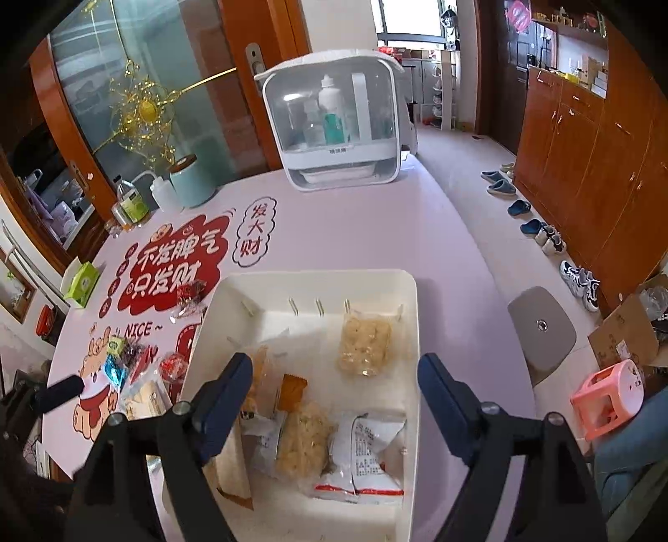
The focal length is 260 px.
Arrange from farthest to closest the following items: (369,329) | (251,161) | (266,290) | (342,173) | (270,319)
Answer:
(251,161) → (342,173) → (270,319) → (266,290) → (369,329)

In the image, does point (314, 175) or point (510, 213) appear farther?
point (510, 213)

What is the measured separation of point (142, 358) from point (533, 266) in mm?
1728

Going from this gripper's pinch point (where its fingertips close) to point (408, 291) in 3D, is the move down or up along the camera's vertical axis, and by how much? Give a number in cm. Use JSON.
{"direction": "up", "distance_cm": 3.1}

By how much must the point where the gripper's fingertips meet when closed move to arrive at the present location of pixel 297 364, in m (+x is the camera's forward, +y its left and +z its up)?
(0.191, 0.049, -0.065)

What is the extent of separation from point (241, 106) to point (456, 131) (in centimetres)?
282.3

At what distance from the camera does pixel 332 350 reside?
1.066ft

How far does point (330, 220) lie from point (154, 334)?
0.407 m

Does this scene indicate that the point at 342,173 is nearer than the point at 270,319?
No

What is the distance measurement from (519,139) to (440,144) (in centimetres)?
90.2

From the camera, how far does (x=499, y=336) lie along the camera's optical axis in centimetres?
29.3

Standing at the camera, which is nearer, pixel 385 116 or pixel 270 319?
pixel 270 319

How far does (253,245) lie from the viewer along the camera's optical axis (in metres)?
0.478

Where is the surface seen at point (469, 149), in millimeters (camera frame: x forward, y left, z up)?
(2033, -1359, 1379)

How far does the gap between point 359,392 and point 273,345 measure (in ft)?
0.445

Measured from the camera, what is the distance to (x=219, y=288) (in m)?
0.309

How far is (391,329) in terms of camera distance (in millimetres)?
325

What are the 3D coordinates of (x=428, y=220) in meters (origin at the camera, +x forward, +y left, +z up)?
(0.443, -0.176, 0.124)

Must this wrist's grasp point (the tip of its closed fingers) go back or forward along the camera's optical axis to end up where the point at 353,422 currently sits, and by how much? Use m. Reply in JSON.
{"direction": "forward", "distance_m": 0.095}

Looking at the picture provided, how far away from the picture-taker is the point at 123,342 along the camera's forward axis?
372mm

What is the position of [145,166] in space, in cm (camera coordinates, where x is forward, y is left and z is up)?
(61.2, 63.4, 40.4)

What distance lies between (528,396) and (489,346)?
0.306ft

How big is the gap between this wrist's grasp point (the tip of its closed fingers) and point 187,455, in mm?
90

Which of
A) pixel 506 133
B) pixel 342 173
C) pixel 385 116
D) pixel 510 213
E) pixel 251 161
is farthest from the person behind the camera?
pixel 506 133

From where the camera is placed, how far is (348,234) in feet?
1.483

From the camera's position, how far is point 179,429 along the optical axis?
5.9 centimetres

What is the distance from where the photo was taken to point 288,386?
10.92 inches
